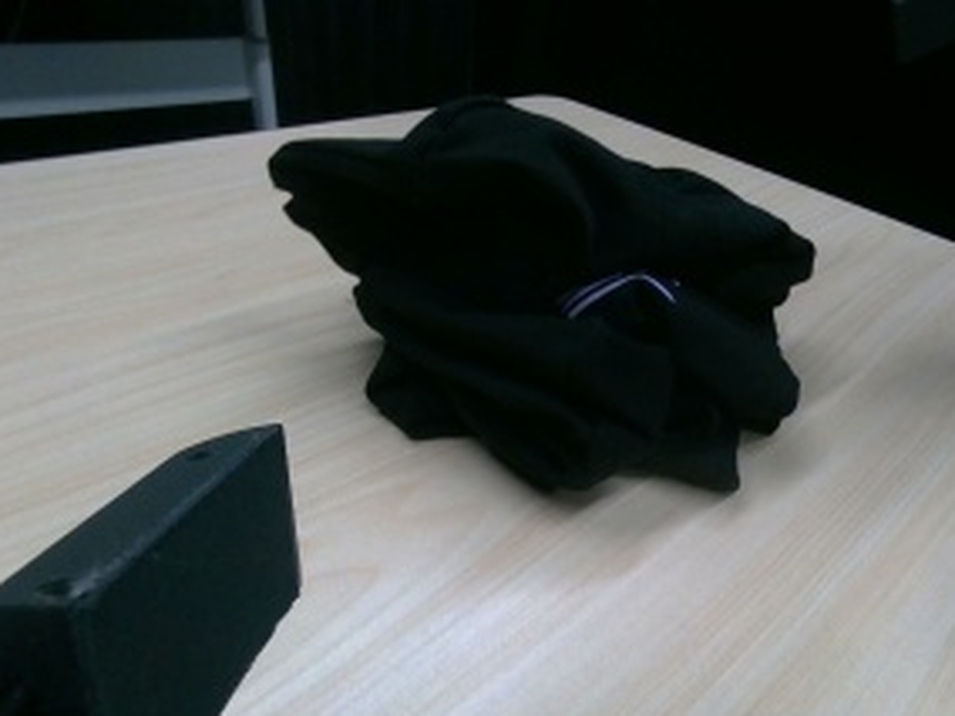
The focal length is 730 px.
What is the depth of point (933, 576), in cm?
23.5
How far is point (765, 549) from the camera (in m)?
0.237
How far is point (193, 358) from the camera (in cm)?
28.2
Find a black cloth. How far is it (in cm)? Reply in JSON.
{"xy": [576, 277], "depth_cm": 24.0}
